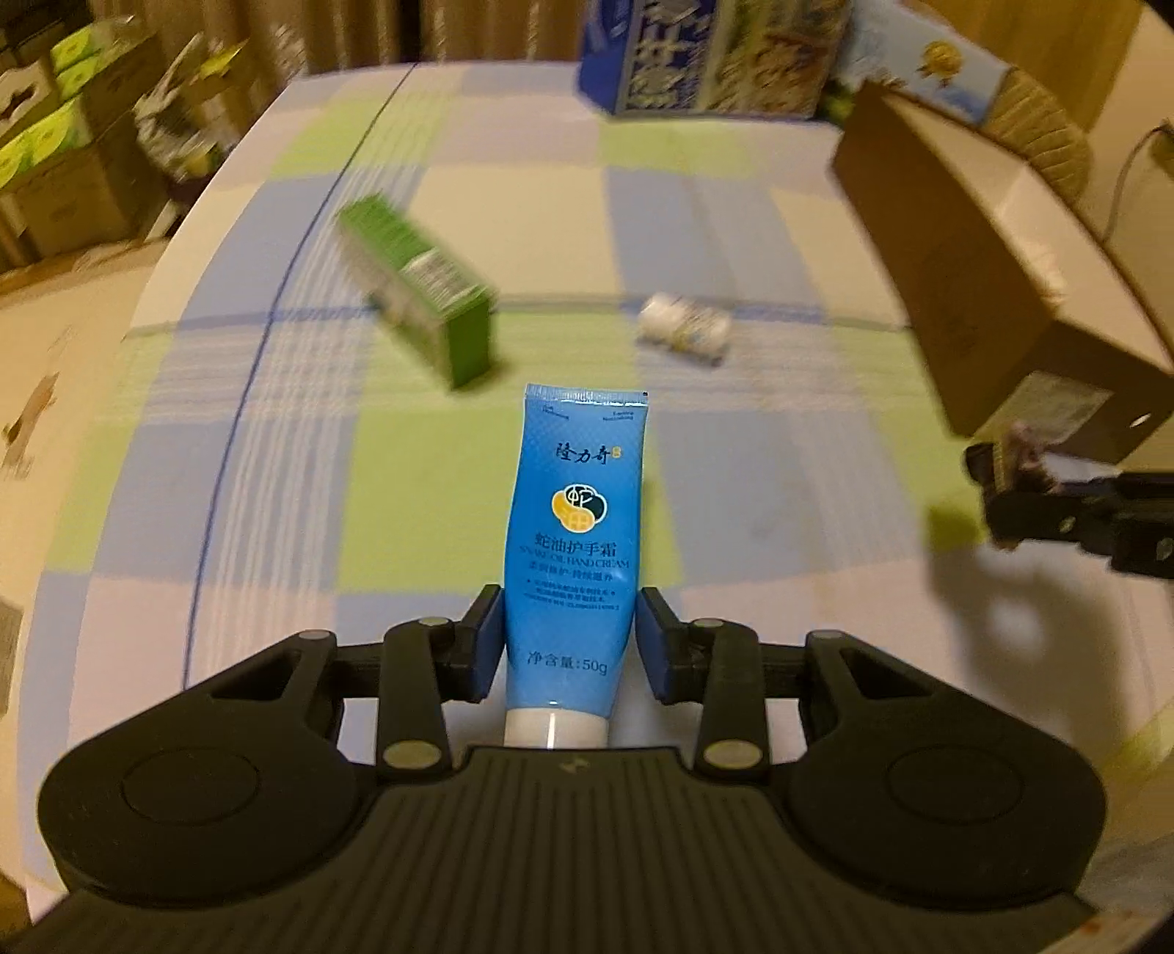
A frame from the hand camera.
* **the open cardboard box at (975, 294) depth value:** 27 centimeters
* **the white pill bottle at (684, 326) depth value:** 29 centimeters
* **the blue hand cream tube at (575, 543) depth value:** 17 centimeters
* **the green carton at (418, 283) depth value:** 24 centimeters
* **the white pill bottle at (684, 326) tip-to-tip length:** 5 centimeters
